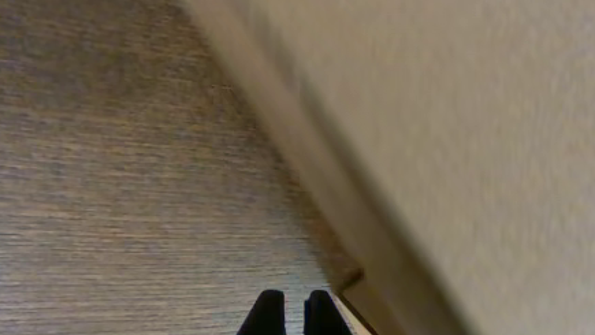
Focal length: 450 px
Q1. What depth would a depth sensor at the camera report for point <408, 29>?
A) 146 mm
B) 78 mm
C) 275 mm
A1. A)

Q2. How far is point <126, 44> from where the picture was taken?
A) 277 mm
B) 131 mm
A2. B)

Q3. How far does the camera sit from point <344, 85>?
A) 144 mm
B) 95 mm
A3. A)

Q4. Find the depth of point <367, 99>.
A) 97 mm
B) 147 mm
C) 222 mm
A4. B)

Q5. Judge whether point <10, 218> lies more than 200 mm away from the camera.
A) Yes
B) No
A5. B)

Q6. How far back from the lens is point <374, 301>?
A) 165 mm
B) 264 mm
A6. A)

